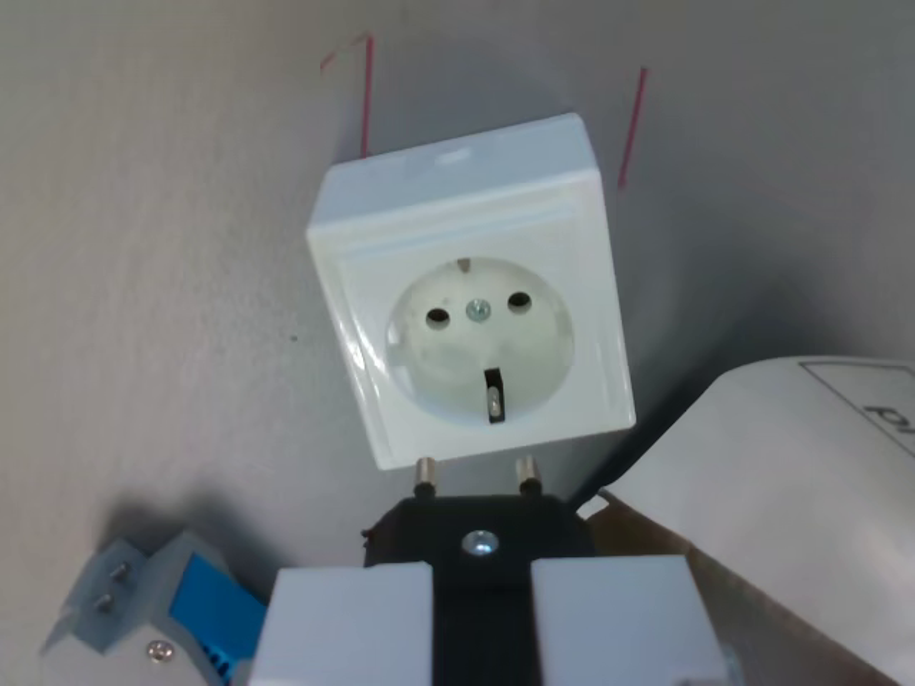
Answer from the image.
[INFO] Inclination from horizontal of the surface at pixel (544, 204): 15 degrees
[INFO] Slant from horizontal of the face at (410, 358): 75 degrees
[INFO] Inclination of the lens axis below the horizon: 65 degrees
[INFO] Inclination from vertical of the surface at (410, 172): 2 degrees
